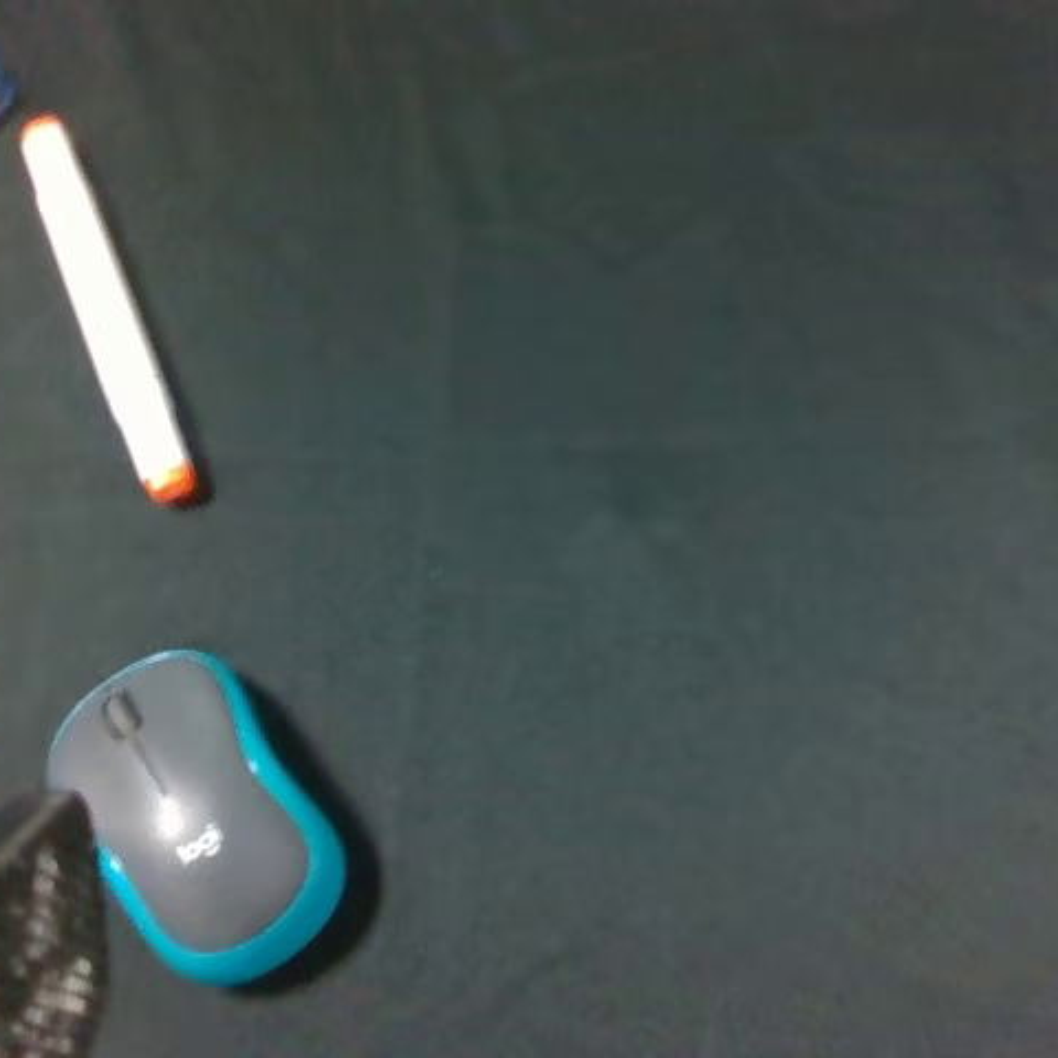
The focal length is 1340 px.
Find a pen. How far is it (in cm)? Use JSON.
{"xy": [109, 309], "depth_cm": 43.6}
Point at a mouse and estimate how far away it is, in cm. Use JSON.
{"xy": [197, 814], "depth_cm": 35.2}
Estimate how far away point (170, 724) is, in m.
0.366
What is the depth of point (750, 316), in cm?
44.1
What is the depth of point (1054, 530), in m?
0.409
